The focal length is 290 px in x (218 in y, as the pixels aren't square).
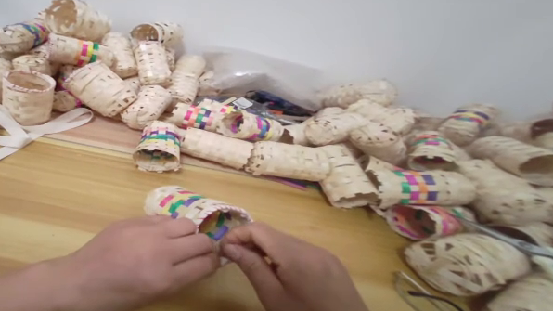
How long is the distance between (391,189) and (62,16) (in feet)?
2.224

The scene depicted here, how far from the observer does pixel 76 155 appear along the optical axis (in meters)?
0.360

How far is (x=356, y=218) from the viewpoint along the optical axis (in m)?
0.522

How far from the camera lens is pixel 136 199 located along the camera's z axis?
0.362 meters

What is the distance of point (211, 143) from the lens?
45.0cm

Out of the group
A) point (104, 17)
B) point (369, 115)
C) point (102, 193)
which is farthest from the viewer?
point (369, 115)

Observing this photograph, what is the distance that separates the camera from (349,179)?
0.496 meters

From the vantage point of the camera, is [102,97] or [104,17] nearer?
[102,97]

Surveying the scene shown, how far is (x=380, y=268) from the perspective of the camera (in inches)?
17.47

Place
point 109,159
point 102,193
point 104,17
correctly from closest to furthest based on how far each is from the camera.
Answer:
point 102,193 → point 109,159 → point 104,17

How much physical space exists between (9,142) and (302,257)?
40.4 centimetres

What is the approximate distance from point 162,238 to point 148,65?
1.426 feet

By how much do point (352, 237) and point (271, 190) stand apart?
0.123 m

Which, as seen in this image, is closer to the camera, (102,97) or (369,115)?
(102,97)

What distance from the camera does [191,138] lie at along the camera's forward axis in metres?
0.441

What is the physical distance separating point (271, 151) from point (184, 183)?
0.142 meters

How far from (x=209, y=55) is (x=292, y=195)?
44.6cm

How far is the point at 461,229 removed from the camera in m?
0.526

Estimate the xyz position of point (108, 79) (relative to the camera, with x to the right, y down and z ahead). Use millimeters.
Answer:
(-256, -161, 406)

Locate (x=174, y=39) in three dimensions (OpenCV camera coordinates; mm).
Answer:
(-193, -314, 550)

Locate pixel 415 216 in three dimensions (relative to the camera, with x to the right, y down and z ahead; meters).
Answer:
(0.187, 0.116, 0.573)

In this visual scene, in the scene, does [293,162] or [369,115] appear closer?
[293,162]

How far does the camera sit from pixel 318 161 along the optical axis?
49.7 centimetres
